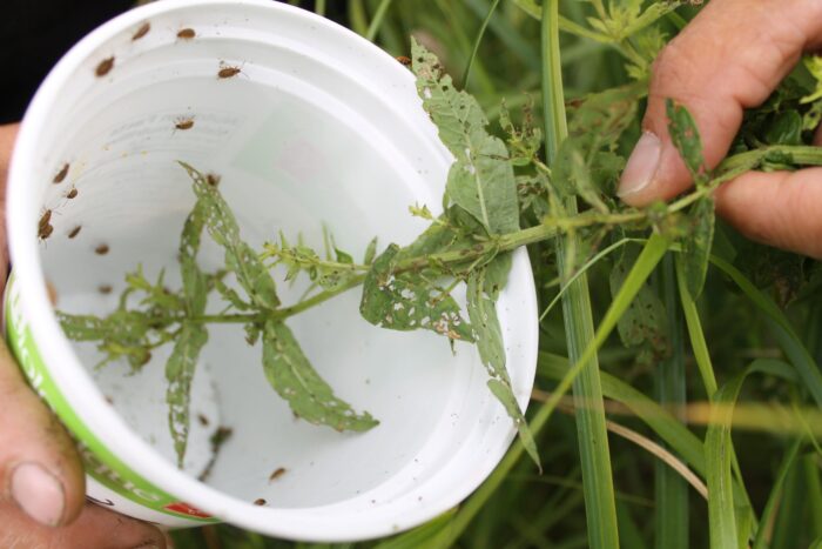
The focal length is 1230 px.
Can you tell if the leaf with holes at (x=182, y=382) is closer to the camera than the dirt debris in bucket at (x=215, y=449)? yes
Which has the lower depth value, the point at (x=42, y=61) or the chewed leaf at (x=496, y=348)? Pretty sure it's the chewed leaf at (x=496, y=348).
Tell me the distance from the viewpoint to the point at (x=311, y=73). About 0.274 m from the camera.
In this picture, how far from the camera is the point at (x=269, y=35)? Around 0.265 m.
Is the point at (x=51, y=33) at less than 0.73 m from the camera? yes
